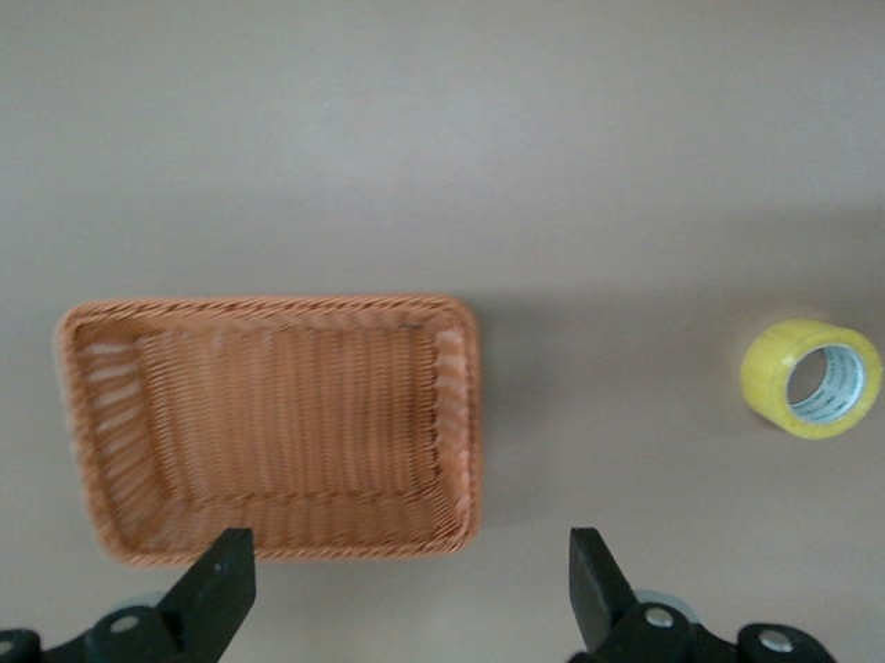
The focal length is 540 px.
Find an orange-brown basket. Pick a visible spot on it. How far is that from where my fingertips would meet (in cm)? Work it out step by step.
Where the fingertips would meet: at (413, 540), depth ≈ 16.4 cm
Orange-brown basket: at (277, 415), depth ≈ 51.5 cm
Ahead = object depth - fingertip depth = 51.5 - 16.4 = 35.1 cm
Right of the fingertips ≈ -15.3 cm
Down from the fingertips ≈ 1.2 cm
Straight-line distance = √(ahead² + right² + down²) = √(35.1² + (-15.3)² + 1.2²) = 38.3 cm
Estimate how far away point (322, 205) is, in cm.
47.7
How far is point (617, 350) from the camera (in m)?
0.52
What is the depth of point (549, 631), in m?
0.59
